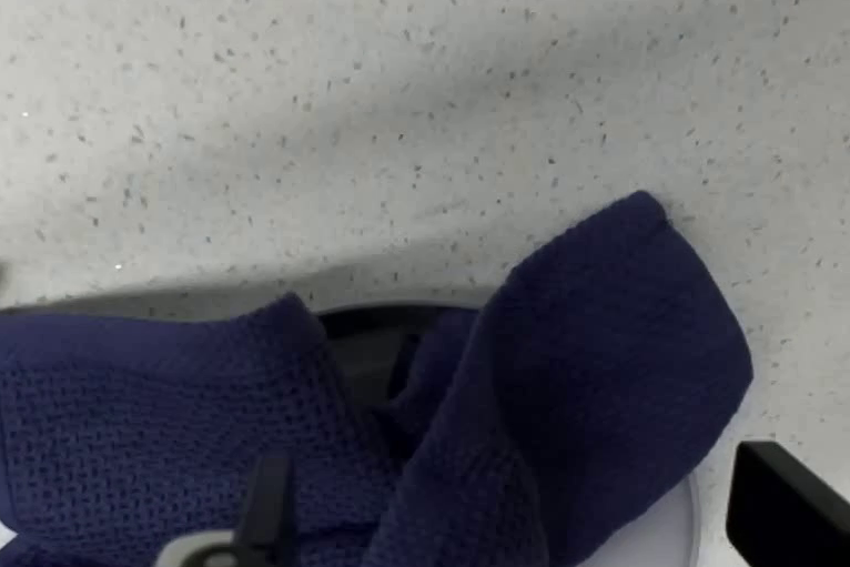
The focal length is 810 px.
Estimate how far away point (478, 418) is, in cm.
23.0
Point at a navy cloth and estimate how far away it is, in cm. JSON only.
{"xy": [469, 483], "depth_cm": 22.5}
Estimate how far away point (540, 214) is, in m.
0.28
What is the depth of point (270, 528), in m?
0.13
